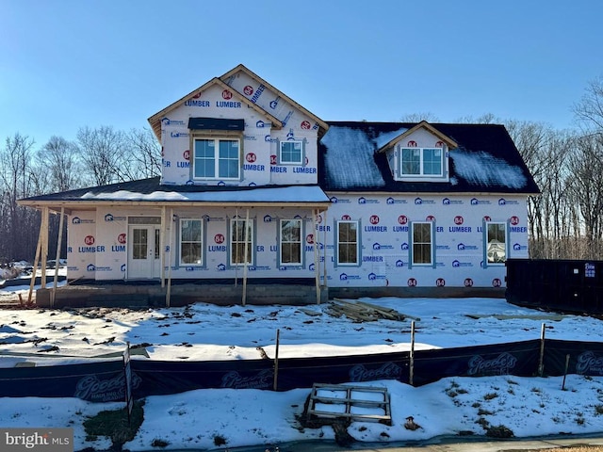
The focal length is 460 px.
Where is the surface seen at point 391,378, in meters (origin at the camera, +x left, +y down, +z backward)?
(-1.51, 2.56, -7.77)

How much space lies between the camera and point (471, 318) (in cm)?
1341

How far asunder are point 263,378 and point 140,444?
203 centimetres

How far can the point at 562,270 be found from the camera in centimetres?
1478

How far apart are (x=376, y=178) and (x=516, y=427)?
12.4m

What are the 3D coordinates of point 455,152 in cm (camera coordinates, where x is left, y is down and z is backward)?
(-662, -318, -1984)

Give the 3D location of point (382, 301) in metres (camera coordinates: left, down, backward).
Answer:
(-2.87, 2.70, -16.47)

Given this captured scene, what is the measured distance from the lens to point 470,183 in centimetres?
1833

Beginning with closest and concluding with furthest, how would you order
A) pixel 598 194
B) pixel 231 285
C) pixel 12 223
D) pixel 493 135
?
pixel 231 285, pixel 493 135, pixel 598 194, pixel 12 223

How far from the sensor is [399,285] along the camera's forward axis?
17.8 metres

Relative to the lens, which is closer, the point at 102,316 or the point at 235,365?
the point at 235,365

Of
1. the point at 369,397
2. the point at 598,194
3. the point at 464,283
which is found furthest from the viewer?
the point at 598,194

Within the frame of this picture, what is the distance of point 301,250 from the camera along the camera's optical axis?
1748 centimetres

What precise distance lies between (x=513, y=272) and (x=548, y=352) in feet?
26.7

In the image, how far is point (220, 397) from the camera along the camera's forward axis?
6977 mm

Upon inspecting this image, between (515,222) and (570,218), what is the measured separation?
33.2 m

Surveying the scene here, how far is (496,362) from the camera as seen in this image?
8.20 metres

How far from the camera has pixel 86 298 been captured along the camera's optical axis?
579 inches

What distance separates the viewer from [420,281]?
1788 centimetres

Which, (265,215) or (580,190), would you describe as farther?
(580,190)

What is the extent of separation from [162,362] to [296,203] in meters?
8.55

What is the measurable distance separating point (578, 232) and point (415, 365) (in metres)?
44.1

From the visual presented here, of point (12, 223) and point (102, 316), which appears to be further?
point (12, 223)
